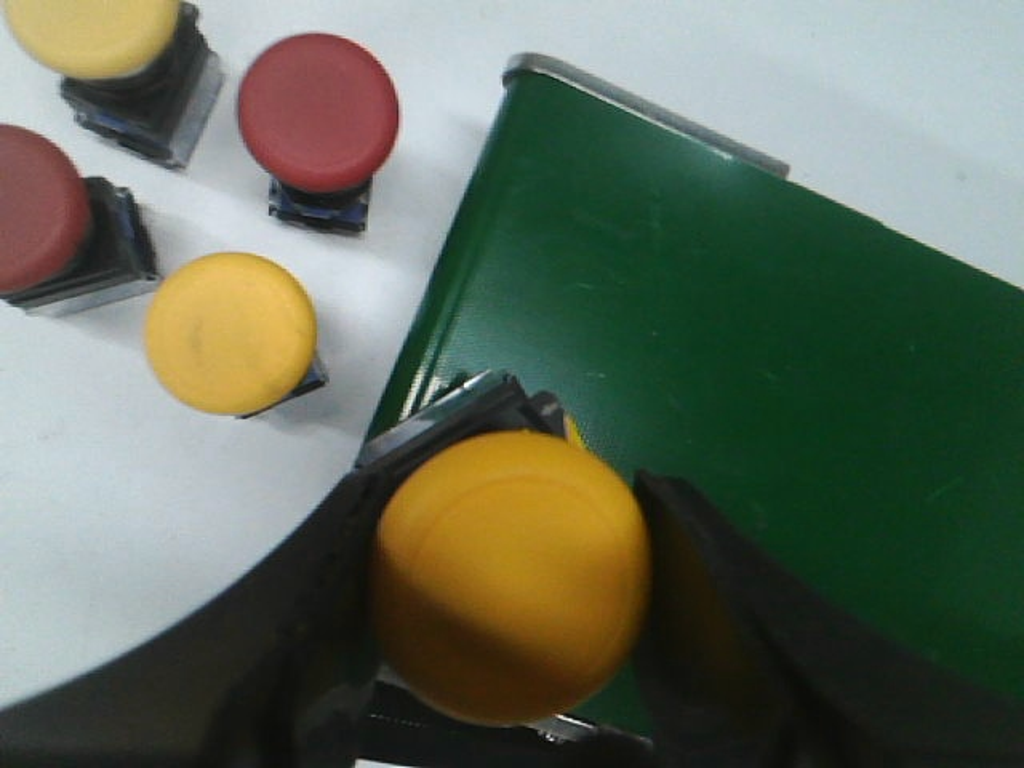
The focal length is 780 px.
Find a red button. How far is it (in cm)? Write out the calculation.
Pixel: (317, 103)
Edges: (239, 113), (397, 113)
Size in pixels = 397 − 239 = 158 px
Actual size ≈ 3.7 cm
Depth = focal length × actual size / size in pixels = 780 × 3.7 / 158 = 18.3 cm
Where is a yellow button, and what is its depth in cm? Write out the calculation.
Pixel: (232, 320)
Edges: (231, 253), (231, 413)
Size in pixels = 413 − 253 = 160 px
Actual size ≈ 3.7 cm
Depth = focal length × actual size / size in pixels = 780 × 3.7 / 160 = 18.0 cm
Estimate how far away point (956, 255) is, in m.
0.30
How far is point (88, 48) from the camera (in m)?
0.18
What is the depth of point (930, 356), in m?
0.22
